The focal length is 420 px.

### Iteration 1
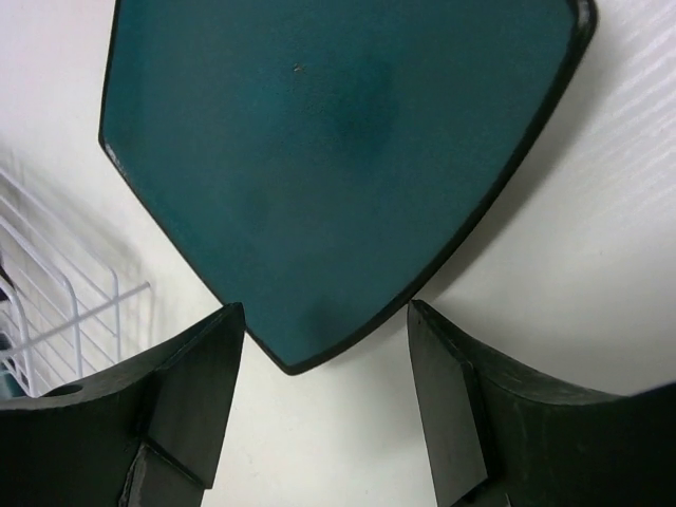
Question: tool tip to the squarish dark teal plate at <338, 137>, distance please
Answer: 6.2 centimetres


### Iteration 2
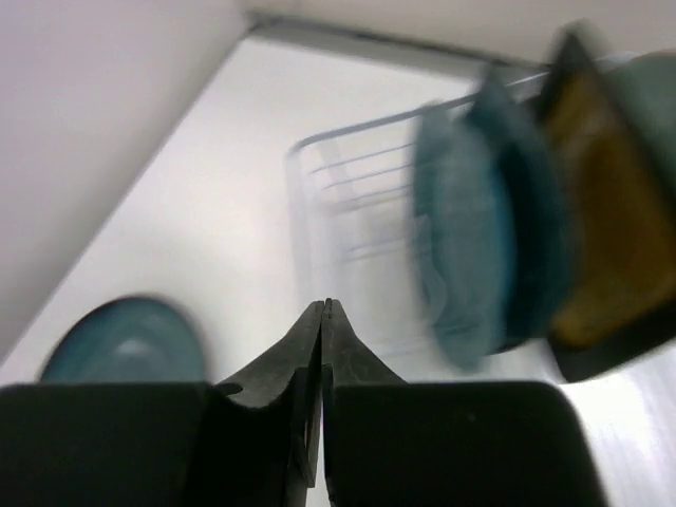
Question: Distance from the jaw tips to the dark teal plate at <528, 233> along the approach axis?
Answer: 7.3 centimetres

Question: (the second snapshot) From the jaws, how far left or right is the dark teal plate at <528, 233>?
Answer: right 10.8 centimetres

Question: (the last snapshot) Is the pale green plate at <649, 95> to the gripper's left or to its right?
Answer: right

